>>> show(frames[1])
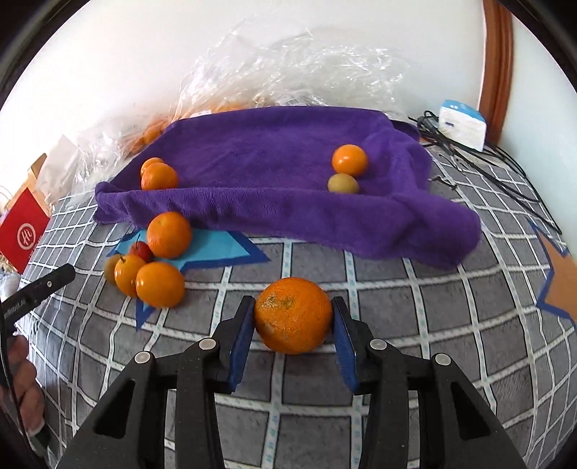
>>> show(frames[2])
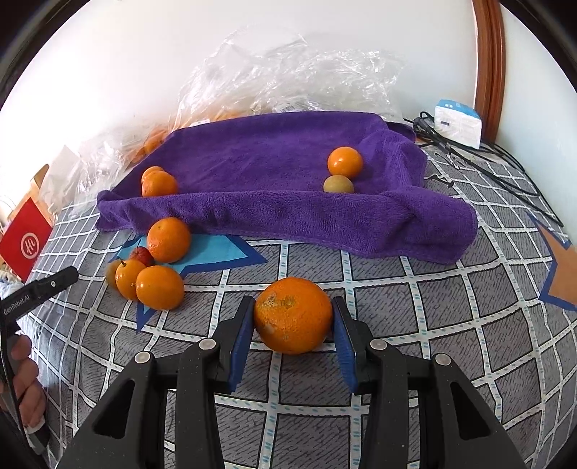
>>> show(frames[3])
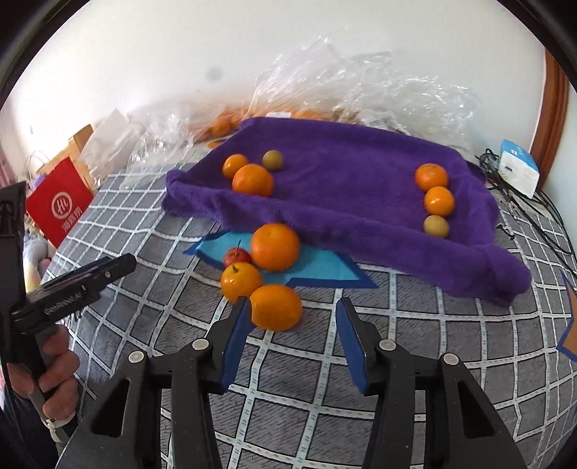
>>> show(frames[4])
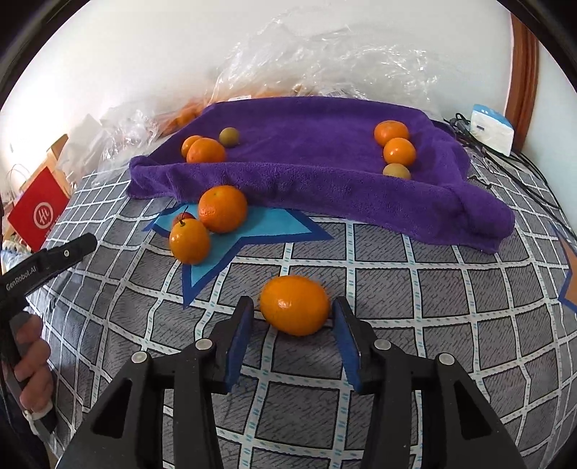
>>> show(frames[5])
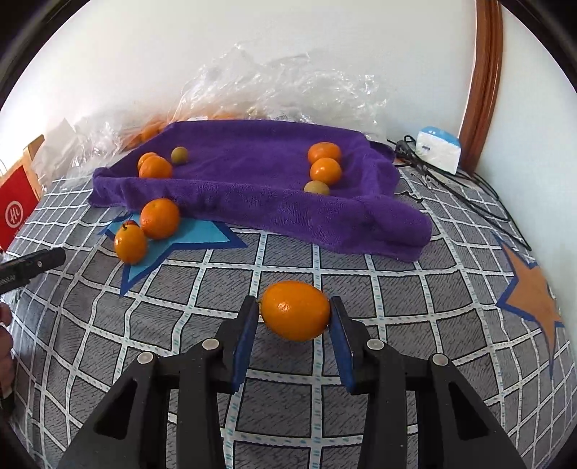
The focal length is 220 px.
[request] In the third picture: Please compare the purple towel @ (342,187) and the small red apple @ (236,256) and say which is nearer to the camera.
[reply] small red apple
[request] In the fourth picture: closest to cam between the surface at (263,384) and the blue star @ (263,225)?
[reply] surface at (263,384)
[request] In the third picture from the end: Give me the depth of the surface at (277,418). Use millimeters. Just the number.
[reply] 106
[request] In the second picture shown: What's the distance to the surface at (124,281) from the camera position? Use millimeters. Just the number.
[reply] 128
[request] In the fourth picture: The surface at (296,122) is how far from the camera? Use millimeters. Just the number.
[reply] 286
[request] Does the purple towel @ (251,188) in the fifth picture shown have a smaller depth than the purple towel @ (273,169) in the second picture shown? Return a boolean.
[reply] True
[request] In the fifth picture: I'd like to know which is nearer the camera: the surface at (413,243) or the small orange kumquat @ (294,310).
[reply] small orange kumquat @ (294,310)
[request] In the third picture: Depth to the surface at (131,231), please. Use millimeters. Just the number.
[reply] 232
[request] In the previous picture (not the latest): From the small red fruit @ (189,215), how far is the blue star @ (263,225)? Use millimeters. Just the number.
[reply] 59
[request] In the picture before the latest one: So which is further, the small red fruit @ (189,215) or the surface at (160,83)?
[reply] surface at (160,83)
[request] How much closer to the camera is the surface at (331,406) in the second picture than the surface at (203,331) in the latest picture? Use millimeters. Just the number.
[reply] 32
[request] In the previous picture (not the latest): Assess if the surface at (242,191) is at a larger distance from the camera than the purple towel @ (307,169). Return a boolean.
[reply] True
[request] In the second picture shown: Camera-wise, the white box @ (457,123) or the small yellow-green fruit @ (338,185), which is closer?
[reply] small yellow-green fruit
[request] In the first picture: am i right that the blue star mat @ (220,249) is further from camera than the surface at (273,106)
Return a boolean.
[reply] False
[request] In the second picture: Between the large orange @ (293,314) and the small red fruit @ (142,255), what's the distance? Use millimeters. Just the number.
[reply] 142
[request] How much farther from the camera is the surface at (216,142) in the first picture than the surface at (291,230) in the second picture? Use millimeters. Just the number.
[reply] 125
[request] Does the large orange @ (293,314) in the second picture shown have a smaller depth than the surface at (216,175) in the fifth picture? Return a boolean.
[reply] True
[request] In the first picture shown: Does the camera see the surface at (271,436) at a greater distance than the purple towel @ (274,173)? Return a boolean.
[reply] False
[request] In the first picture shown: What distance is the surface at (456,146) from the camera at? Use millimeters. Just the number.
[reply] 262
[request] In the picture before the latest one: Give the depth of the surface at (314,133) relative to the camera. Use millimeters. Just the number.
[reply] 256
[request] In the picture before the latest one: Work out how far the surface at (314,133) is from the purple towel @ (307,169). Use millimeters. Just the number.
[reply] 140
